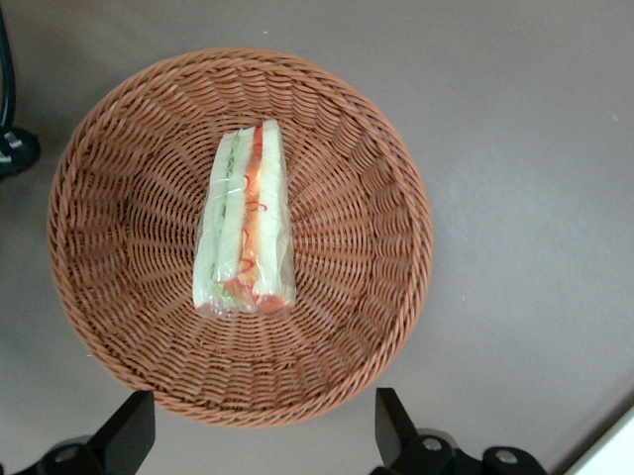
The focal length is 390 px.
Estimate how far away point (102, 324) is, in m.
0.310
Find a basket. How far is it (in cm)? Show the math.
Position in the image: (129, 192)
Opposite edges: (49, 237), (431, 237)
Apparent size = 431 - 49 = 382 px
Actual size ≈ 28.7 cm
Depth = focal length * actual size / apparent size = 390 * 28.7 / 382 = 29.3 cm
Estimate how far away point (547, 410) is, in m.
0.367
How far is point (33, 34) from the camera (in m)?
0.315
